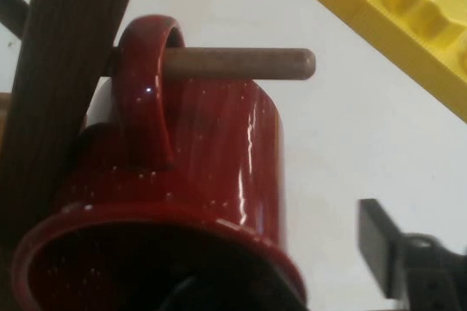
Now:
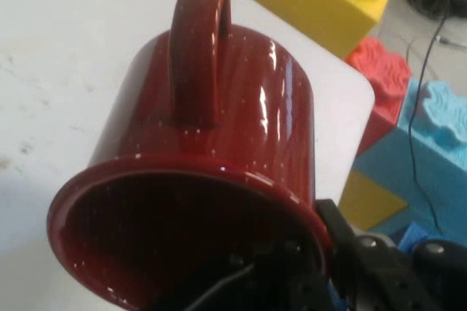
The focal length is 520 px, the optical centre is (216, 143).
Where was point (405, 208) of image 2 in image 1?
out of view
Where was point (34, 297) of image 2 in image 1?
out of view
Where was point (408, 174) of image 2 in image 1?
out of view
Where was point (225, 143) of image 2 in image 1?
moved
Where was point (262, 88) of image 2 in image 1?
moved
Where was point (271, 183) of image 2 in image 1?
moved
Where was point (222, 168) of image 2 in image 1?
moved
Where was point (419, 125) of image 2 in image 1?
out of view
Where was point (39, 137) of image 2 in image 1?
hidden
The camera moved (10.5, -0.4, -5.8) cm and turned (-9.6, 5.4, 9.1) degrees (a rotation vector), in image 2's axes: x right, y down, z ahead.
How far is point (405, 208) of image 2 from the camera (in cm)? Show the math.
Same point in image 1: out of view, so can't triangulate
Depth ~ 105.5 cm
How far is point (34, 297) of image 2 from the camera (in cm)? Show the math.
Same point in image 1: out of view, so can't triangulate
Depth ~ 32.5 cm
